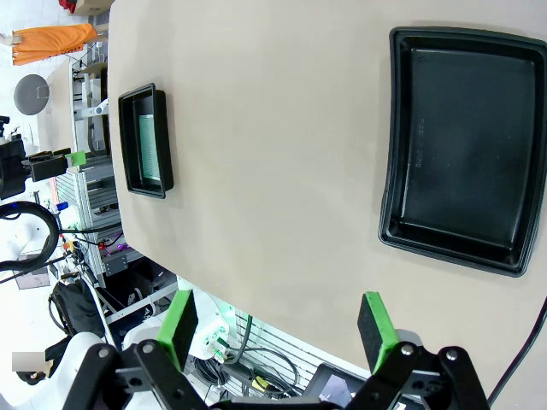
Along the camera's viewing axis, the bare tray @ 466,145 is 22 centimetres out.
The bare tray @ 466,145 and point 176,325 are 25 centimetres apart.
Taking depth into account, point 497,211 and point 512,338 are 14 centimetres apart.
From where the picture was taken, point 512,338 is about 22 centimetres away.
The z-distance from the camera to point 367,175 is 29 centimetres.
Of point 443,143 and point 176,325, the one in front from the camera's view is point 176,325.
Between point 349,73 and point 497,211, the more distant from the lens is point 349,73.
Going straight from point 349,73 to point 443,143 covers 11 centimetres.
